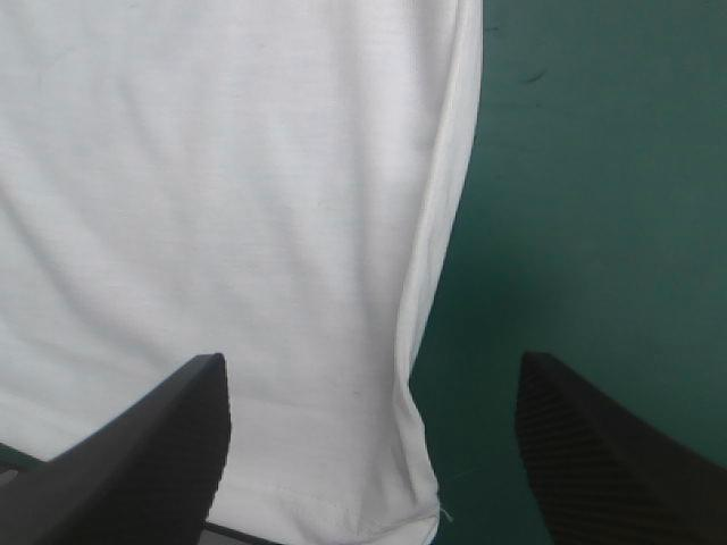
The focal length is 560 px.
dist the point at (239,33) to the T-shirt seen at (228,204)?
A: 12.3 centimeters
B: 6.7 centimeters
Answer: B
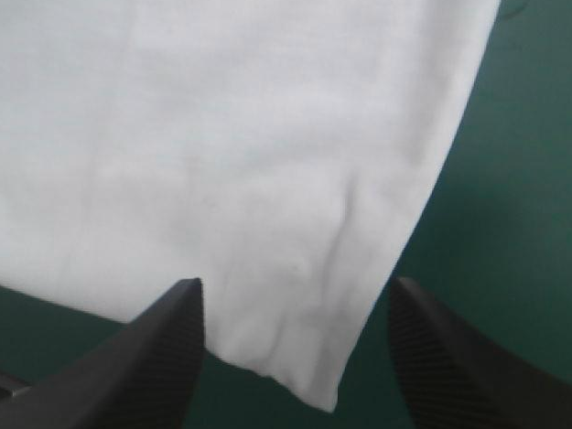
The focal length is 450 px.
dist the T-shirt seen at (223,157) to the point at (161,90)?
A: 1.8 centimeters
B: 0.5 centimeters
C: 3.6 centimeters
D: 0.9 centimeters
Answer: C
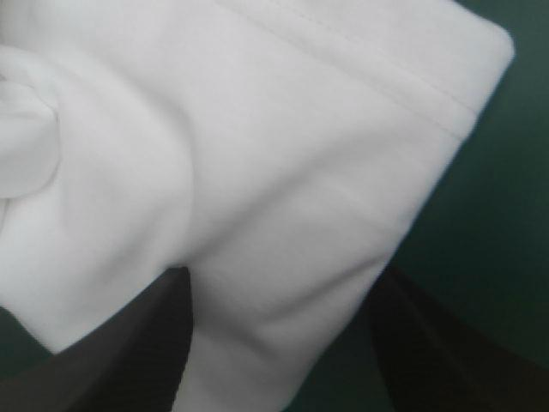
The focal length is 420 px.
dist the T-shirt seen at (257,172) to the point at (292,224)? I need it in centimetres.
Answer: 1.7 centimeters.
